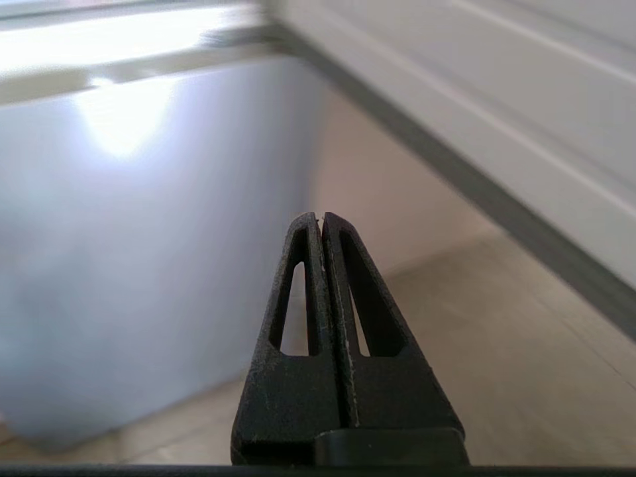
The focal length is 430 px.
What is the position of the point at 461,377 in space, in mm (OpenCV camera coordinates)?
(354, 348, 1099)

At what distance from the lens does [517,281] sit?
4.286 ft

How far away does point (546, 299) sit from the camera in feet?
4.157

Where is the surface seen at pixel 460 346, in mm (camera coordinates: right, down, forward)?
(369, 285, 1159)

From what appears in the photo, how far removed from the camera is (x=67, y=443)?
0.907 meters

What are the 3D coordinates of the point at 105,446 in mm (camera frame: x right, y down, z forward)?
(-471, 460, 908)

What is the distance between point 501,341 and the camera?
1174 millimetres

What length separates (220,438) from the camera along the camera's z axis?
0.938m

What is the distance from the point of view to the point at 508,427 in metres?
1.022

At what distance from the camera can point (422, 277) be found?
1.305 meters

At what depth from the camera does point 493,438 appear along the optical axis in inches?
39.56

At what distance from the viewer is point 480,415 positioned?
1.040 metres
